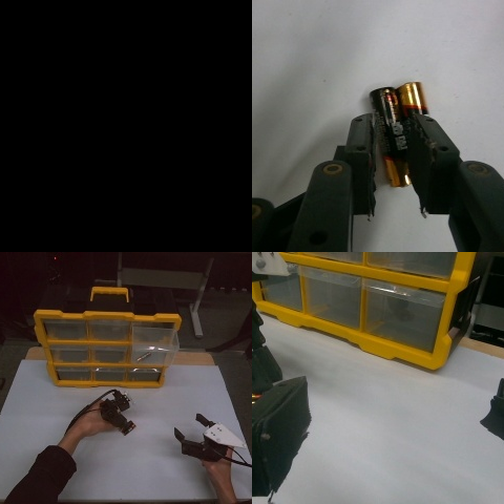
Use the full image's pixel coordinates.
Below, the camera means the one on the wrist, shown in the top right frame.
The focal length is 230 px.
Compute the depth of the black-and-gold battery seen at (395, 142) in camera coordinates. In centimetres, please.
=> 9.7
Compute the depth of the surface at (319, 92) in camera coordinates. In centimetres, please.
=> 12.0
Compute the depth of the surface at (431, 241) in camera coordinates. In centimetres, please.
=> 12.2
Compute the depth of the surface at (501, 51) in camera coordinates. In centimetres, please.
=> 14.0
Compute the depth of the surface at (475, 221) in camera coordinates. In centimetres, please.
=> 5.8
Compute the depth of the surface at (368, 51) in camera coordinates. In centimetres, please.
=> 12.6
